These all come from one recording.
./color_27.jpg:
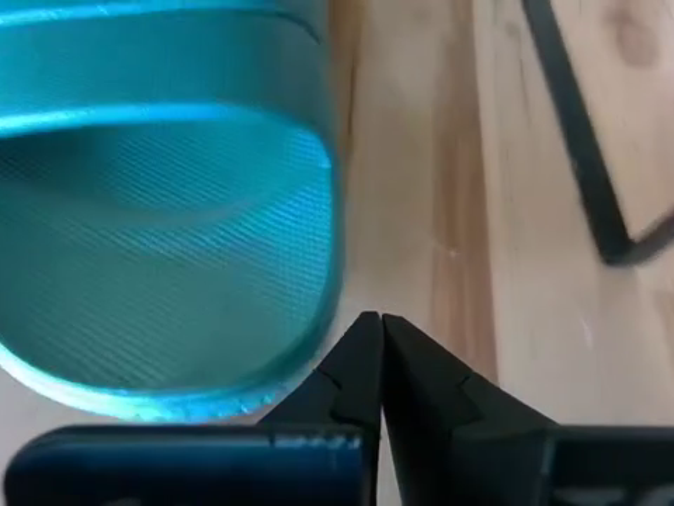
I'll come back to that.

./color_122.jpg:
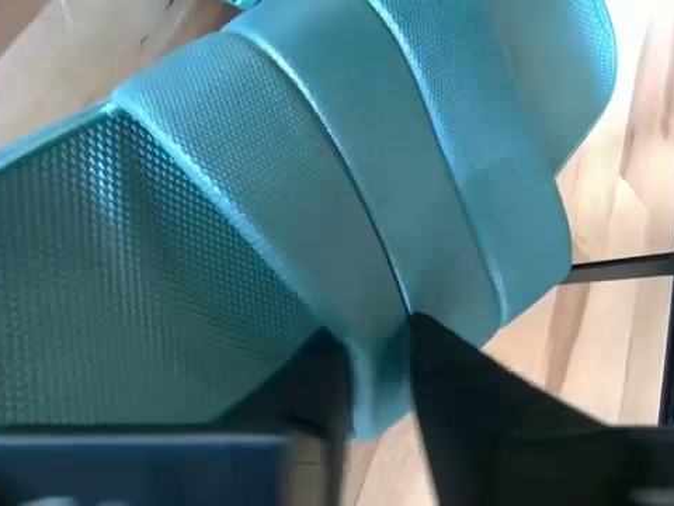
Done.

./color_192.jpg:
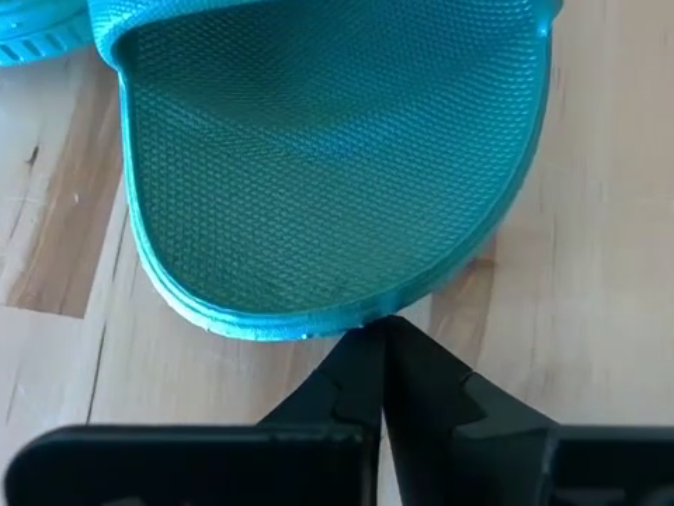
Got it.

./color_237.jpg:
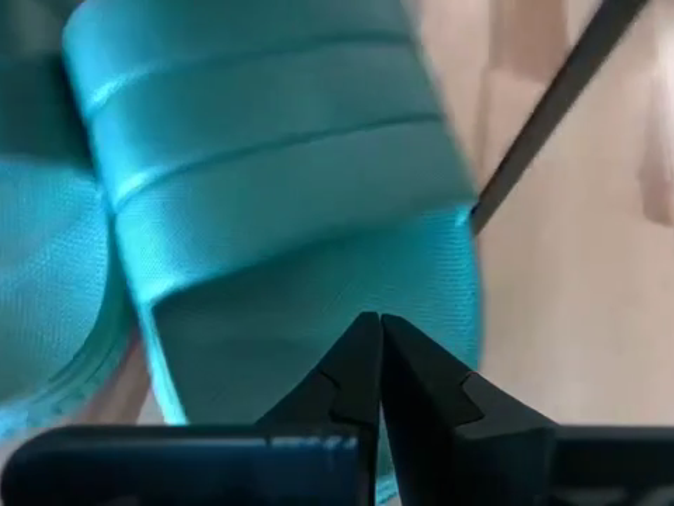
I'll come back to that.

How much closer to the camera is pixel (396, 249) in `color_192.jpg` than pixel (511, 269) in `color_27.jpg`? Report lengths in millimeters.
28 mm
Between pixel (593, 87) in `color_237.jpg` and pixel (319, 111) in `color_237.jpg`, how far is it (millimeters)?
173 mm
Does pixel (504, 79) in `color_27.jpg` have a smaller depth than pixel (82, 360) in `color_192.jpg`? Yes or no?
no
